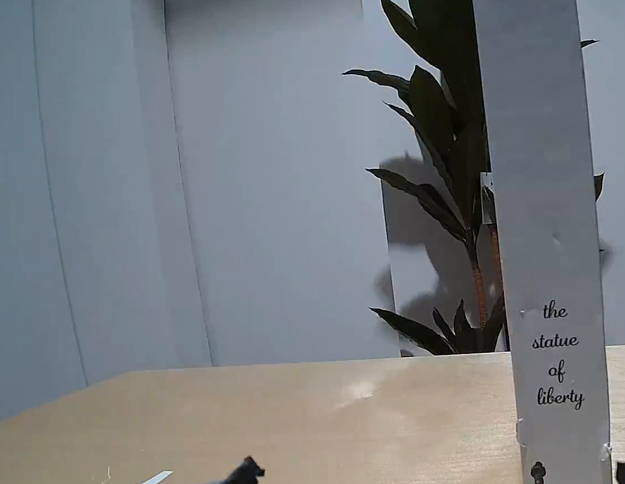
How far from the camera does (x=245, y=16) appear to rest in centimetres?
197.3

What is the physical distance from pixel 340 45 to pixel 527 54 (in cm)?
171.6

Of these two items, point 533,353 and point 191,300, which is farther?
point 191,300

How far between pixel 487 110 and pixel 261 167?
5.848ft

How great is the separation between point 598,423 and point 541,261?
7.4 cm

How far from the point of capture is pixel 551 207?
0.673 ft

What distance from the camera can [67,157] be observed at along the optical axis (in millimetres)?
2052

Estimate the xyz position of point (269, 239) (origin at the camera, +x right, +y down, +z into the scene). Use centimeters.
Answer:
(-15.8, -1.3, 196.7)

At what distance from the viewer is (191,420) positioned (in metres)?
0.556

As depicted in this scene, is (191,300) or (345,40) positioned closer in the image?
(345,40)

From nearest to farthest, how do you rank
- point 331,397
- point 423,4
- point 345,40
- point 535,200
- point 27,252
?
point 535,200, point 331,397, point 423,4, point 345,40, point 27,252

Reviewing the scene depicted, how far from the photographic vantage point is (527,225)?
0.686ft

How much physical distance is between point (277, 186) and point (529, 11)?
1.752 m

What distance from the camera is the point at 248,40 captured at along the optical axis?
1.969m

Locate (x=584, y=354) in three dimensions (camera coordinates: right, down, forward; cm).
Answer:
(10.9, 4.4, 20.2)

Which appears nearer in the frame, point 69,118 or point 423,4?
point 423,4

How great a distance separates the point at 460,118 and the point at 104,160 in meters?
1.249

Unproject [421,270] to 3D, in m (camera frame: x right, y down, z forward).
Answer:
(0.298, 0.070, 1.557)

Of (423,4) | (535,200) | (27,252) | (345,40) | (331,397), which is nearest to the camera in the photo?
(535,200)

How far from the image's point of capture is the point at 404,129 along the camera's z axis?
1.578m

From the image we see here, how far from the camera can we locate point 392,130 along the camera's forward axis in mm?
1592

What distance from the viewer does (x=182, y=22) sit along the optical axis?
6.834ft

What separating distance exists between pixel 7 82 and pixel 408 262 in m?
1.477
